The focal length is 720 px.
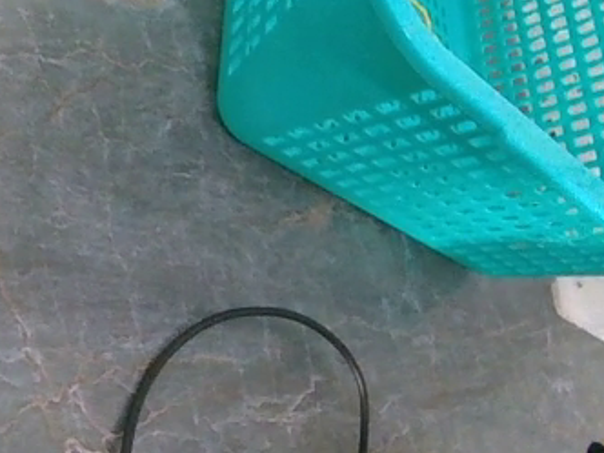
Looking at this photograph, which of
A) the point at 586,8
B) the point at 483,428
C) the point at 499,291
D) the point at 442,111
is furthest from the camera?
the point at 586,8

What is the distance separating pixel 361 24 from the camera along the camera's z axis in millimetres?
207

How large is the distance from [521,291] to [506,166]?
0.189 meters

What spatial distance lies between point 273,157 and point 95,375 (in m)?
0.118

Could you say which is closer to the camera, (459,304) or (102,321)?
(102,321)

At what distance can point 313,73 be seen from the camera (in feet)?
0.763

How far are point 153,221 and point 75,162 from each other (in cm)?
3.3

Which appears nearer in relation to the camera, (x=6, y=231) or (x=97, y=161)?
(x=6, y=231)

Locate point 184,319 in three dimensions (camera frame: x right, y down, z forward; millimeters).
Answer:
(-40, 31, 237)

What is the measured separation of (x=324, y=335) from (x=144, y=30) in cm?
13.6

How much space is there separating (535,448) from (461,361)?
0.070m

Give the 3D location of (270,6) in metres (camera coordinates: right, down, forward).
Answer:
(-0.012, -0.078, 0.253)

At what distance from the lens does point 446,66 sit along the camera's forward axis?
19.3cm

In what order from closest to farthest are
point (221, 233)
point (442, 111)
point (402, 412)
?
point (442, 111) → point (221, 233) → point (402, 412)

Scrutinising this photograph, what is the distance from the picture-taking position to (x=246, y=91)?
0.850 ft

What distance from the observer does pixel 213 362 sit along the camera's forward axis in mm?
241

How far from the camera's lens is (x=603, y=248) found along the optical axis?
303mm

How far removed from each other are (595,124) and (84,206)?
0.293 m

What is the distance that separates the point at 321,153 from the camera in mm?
273

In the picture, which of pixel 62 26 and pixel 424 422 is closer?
pixel 62 26

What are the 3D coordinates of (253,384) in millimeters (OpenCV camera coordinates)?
(-17, 55, 251)

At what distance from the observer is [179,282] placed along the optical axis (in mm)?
240

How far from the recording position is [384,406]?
11.85 inches
